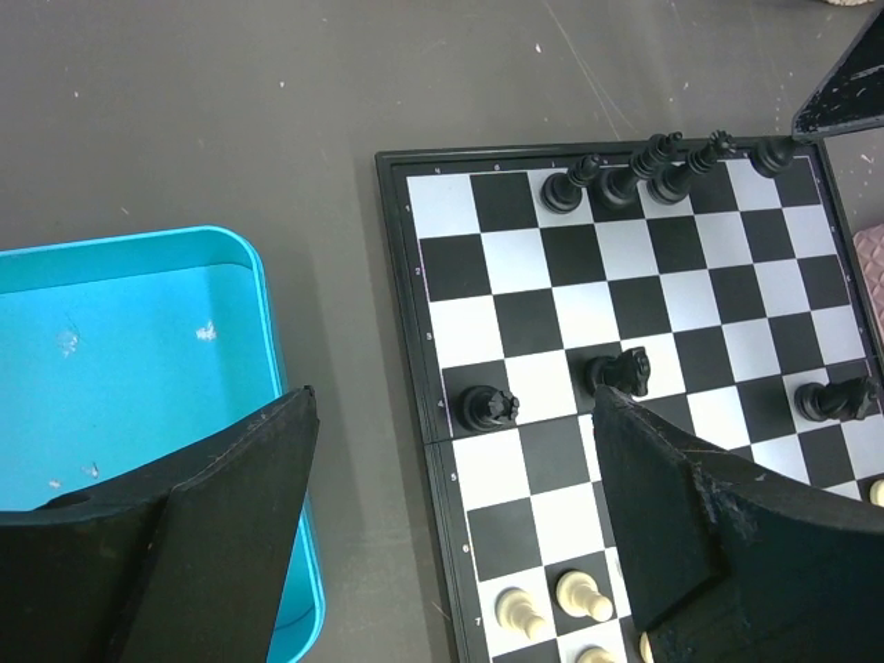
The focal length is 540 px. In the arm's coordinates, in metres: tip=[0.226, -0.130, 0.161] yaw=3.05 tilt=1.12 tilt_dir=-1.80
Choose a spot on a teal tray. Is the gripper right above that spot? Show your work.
Teal tray: at (125, 346)
Where the gripper would land: (384, 429)
Error right in the picture ≈ -0.129 m
Error up in the picture ≈ 0.038 m
Picture right, in the arm's axes = (cos(yaw), sin(yaw)) = (cos(3.05), sin(3.05)) = (-0.996, 0.091)
Picture up, in the arm's axes = (-sin(yaw), cos(yaw)) = (-0.091, -0.996)
Move = error right × picture right + error up × picture up = -0.129 × (-0.996, 0.091) + 0.038 × (-0.091, -0.996) = (0.125, -0.050) m
Goal = tip + move = (0.226, -0.130) + (0.125, -0.050) = (0.351, -0.180) m
Length of the move = √(0.125² + (-0.050)²) = 0.135 m
Lined up (within 0.02 m)? 0.135 ≥ 0.02, so no
